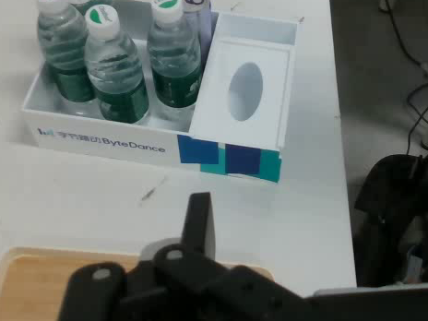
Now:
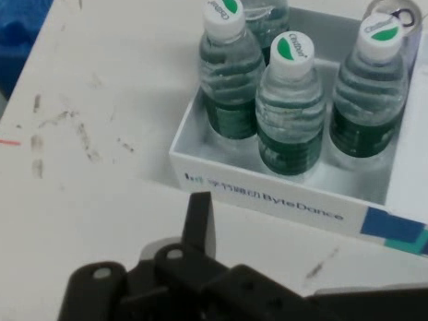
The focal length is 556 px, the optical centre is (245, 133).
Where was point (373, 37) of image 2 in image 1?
[160, 6]
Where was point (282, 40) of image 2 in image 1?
[93, 10]
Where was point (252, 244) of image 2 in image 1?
[99, 182]
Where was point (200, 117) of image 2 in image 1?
[51, 88]
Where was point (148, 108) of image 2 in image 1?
[9, 88]
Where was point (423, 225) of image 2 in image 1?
[217, 144]
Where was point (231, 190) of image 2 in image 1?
[77, 139]
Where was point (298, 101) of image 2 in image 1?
[113, 57]
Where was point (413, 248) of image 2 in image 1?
[220, 169]
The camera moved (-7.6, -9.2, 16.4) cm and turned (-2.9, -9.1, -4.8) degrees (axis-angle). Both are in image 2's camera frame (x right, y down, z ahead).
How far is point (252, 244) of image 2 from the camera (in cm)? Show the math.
Same point in image 1: (99, 182)
Lens distortion: small
Without the rotation = (99, 182) rotated by (2.9, 9.1, 4.8) degrees = (188, 144)
Parallax in y = 144 − 244 = -100 px
Pixels from centre = 144 − 133 = 11 px
Depth = (focal length × move down − pixels from centre × move ahead) / parallax = (556 × (-9.2) − 11 × 16.4) / (-100) = (-5115.2 − 180.4) / (-100) = -5295.6 / (-100) = 53.0 cm
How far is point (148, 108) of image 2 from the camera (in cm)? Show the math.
Same point in image 1: (9, 88)
Lens distortion: small
Without the rotation = (9, 88) rotated by (2.9, 9.1, 4.8) degrees = (112, 47)
Parallax in y = 47 − 108 = -61 px
Pixels from centre = 47 − 133 = -86 px
Depth = (focal length × move down − pixels from centre × move ahead) / parallax = (556 × (-9.2) − (-86) × 16.4) / (-61) = (-5115.2 − (-1410.4)) / (-61) = -3704.8 / (-61) = 60.7 cm
